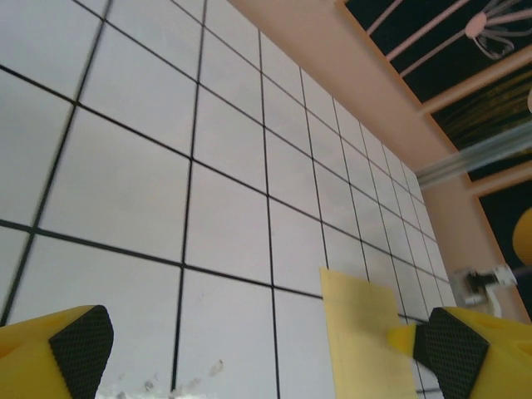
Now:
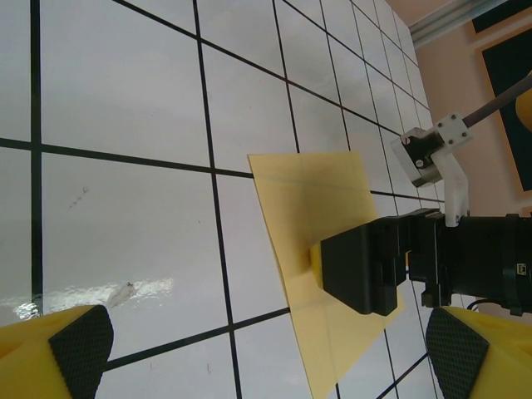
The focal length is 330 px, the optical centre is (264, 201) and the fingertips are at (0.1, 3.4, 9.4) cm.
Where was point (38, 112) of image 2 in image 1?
[185, 245]
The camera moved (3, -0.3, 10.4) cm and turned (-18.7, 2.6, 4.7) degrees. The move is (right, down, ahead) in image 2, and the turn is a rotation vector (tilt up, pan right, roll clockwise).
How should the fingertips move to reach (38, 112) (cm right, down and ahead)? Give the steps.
In image 1: (185, 245)
Lens distortion: small
Without the rotation = (185, 245) rotated by (18.7, -2.6, -4.7) degrees = (168, 143)
Disparity in x = 168 - 38 = 130 px
Pixels from centre = 168 - 264 = -96 px
Depth = (focal length * move right - pixels from centre * move ahead) / disparity = (330 * 3 - (-96) * 10.4) / 130 = (990 - (-998.4)) / 130 = 1988.4 / 130 = 15.3 cm
Right of the camera = (x - centre x) * depth / focal length = (38 - 264) * 15.3 / 330 = -10.5 cm
Down from the camera = (y - centre y) * depth / focal length = (112 - 201) * 15.3 / 330 = -4.1 cm
Offset = (right, down, depth) - fingertips = (-10.5, -4.1, 15.3) - (0.1, 3.4, 9.4) = (-10.6, -7.5, 5.9) cm
Between the fingers? no
